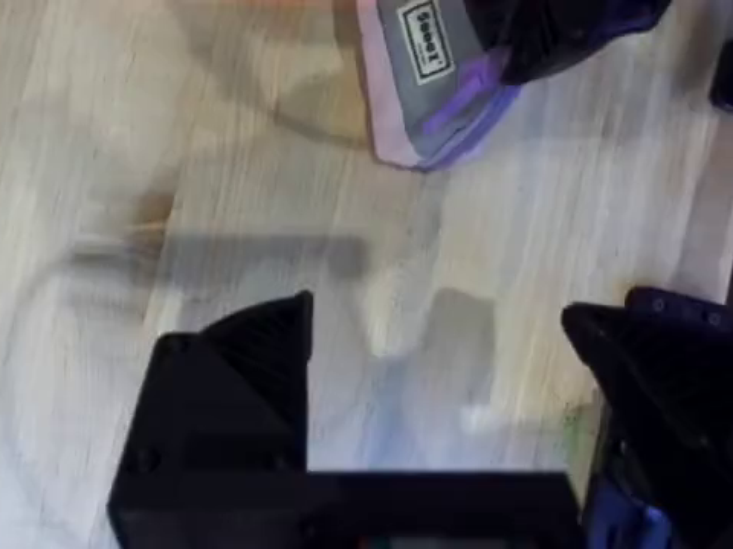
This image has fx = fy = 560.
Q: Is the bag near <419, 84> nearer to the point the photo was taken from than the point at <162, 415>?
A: nope
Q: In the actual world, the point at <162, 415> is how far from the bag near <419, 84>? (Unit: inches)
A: 8.6 inches or so.
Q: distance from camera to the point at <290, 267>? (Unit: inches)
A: That's 12.7 inches.
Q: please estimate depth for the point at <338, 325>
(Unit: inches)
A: The point at <338, 325> sits about 12.9 inches away.
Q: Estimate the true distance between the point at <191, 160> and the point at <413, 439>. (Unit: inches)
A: Approximately 8.3 inches.
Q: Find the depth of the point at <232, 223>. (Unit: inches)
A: Depth: 12.4 inches.
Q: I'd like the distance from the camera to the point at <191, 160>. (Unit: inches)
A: Approximately 12.2 inches.
